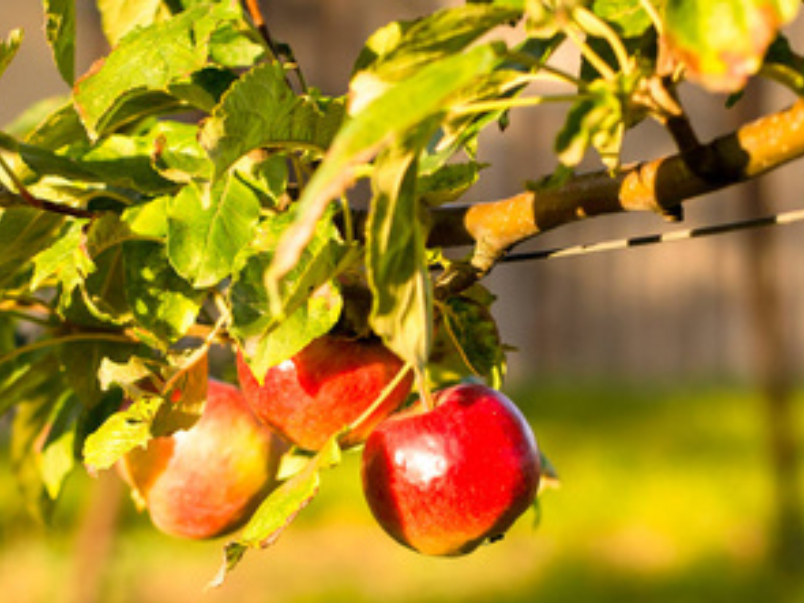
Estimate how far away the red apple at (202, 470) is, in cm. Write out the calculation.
Edge pixels: (154, 526), (267, 425)
True span ~ 8.2 cm
Span in the image = sqrt((267 - 154)**2 + (526 - 425)**2) = 152 px
Focal length ~ 1400 px
Depth = focal length * true span / span in the image = 1400 * 8.2 / 152 = 75.5 cm
